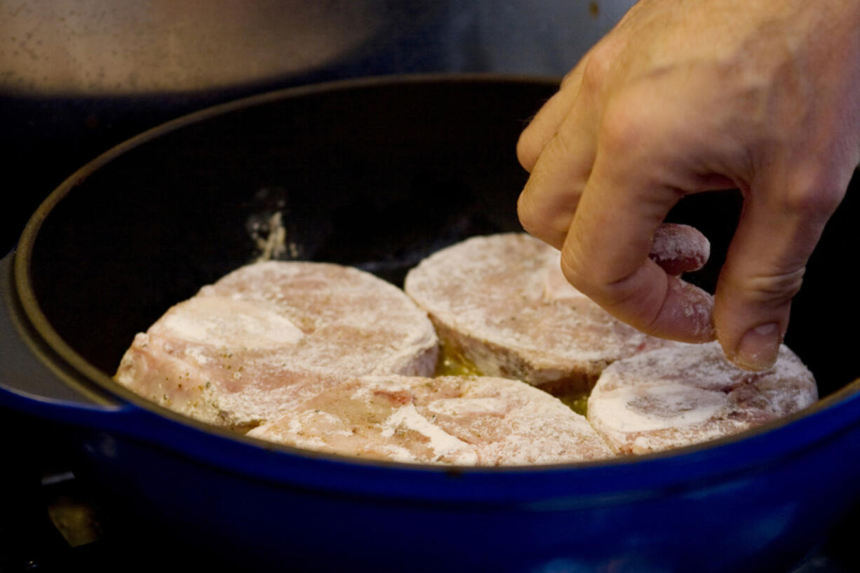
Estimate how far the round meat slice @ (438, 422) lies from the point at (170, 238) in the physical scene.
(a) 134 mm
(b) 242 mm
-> (a)
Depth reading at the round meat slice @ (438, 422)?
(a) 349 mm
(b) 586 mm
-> (a)
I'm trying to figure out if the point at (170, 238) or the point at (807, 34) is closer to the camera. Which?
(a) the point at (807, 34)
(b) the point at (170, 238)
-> (a)
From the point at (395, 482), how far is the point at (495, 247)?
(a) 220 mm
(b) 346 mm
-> (a)
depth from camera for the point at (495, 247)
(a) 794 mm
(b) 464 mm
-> (b)
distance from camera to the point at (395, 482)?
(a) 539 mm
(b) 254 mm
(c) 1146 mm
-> (b)
